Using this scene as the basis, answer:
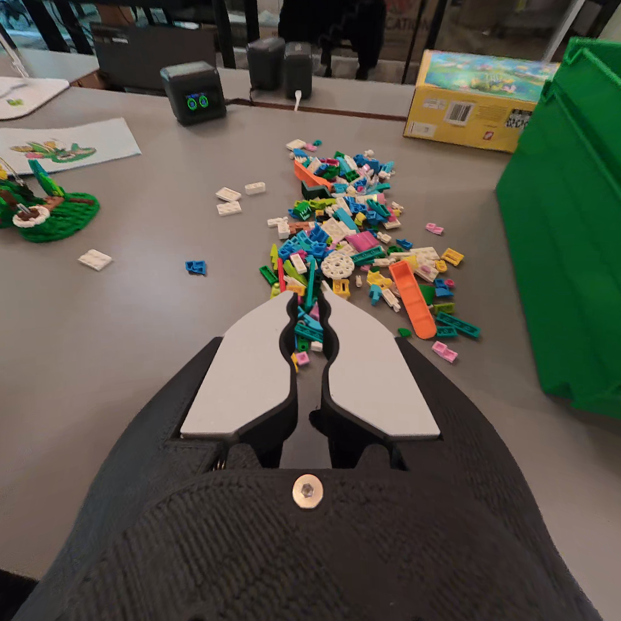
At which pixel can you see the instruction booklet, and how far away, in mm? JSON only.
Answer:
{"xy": [67, 148], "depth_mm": 354}

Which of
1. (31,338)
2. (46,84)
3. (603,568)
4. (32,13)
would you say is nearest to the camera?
(603,568)

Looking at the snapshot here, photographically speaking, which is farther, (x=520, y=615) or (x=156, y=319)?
(x=156, y=319)

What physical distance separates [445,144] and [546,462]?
0.415 m

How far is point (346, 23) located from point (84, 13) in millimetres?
3309

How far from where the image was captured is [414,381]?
7.8 centimetres

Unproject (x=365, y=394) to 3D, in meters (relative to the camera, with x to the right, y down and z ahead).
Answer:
(0.016, 0.024, 0.074)

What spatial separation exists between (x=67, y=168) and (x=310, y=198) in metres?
0.312

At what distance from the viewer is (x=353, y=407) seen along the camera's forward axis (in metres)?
0.070

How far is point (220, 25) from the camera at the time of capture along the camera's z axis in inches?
49.11

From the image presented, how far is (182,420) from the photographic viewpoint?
6.7cm

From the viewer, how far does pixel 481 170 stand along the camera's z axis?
34.7 centimetres

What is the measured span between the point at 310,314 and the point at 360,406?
138mm

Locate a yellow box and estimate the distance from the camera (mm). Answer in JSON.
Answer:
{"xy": [470, 107], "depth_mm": 348}

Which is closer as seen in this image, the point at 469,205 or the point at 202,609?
the point at 202,609

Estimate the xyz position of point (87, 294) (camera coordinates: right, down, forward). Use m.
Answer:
(-0.191, -0.013, 0.223)

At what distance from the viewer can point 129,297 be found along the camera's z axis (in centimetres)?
22.2

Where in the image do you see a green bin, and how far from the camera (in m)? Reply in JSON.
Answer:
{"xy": [571, 235], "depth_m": 0.178}

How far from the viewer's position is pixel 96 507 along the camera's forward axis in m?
0.051

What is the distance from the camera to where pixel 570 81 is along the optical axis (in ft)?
0.700
